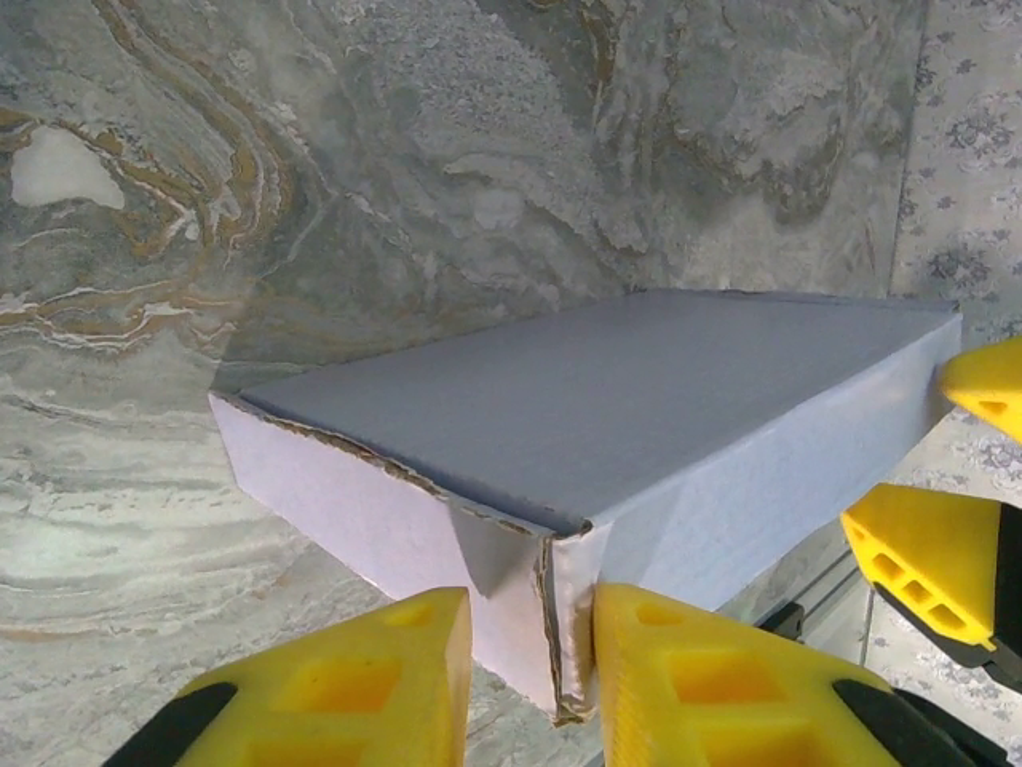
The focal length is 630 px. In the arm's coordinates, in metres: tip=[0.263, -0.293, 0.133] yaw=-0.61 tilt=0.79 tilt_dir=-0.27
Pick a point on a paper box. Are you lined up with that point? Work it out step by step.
Paper box: at (655, 440)
Spot straight below the gripper: (519, 615)
Offset right in the image: about 0.035 m
Offset up in the image: about 0.020 m
Image right, in the arm's axes = (cos(yaw), sin(yaw)) = (cos(-0.61), sin(-0.61)) = (0.820, -0.573)
Image up, in the arm's axes = (-sin(yaw), cos(yaw)) = (0.573, 0.820)
Move = offset right * image right + offset up * image up = 0.035 * (0.820, -0.573) + 0.020 * (0.573, 0.820) = (0.040, -0.004) m
New position = tip + move = (0.263, -0.293) + (0.040, -0.004) = (0.303, -0.297) m
Distance to move = sqrt(0.040^2 + (-0.004)^2) = 0.040 m
Lined up (within 0.02 m)? 0.040 >= 0.02, so no
